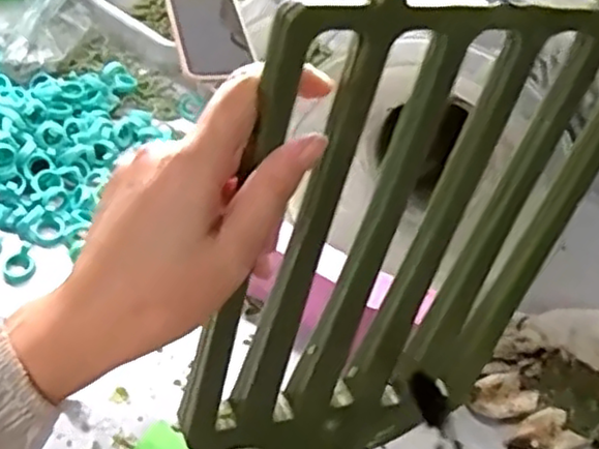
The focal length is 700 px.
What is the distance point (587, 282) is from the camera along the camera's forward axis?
687mm

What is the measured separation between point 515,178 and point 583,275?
344 millimetres

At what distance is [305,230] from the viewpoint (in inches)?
13.48

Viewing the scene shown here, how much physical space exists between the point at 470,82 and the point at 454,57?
14.61 inches

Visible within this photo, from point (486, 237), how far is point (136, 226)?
21.2 centimetres

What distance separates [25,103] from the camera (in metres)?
0.658

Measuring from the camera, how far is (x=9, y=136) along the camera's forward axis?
62.0cm

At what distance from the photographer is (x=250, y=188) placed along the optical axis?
293 mm

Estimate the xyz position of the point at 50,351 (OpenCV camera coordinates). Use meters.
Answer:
(-0.100, 0.051, 0.264)

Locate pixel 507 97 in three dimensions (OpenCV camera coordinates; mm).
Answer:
(90, -56, 343)

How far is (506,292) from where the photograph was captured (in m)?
0.446

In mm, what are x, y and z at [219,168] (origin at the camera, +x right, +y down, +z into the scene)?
(-33, -22, 279)

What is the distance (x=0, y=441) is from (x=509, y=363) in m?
0.437

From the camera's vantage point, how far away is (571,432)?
55.6cm

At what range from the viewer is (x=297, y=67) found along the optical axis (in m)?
0.280

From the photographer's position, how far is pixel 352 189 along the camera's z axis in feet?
2.546

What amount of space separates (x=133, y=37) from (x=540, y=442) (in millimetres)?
571
